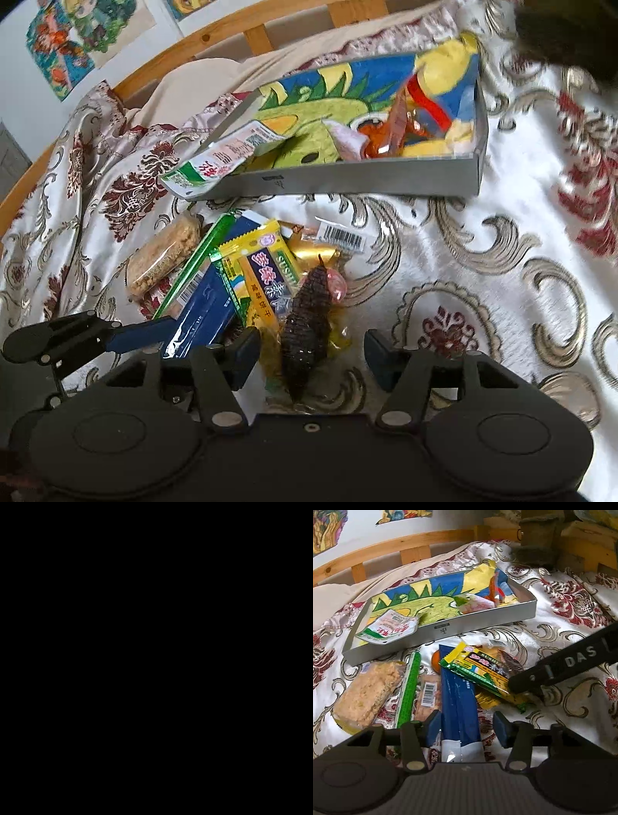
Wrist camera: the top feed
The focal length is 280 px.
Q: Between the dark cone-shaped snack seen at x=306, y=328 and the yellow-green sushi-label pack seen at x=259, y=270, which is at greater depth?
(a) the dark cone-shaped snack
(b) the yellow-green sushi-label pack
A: (b) the yellow-green sushi-label pack
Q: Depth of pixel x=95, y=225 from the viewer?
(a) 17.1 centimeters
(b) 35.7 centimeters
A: (b) 35.7 centimeters
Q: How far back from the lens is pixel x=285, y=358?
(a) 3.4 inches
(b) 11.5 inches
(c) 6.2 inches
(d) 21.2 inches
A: (c) 6.2 inches
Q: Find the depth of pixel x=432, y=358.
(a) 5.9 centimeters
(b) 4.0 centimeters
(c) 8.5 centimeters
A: (c) 8.5 centimeters
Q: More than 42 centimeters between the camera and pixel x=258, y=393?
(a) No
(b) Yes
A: (a) No
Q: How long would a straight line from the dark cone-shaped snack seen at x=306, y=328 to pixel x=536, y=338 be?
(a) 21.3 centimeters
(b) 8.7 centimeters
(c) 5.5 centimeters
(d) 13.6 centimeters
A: (d) 13.6 centimeters
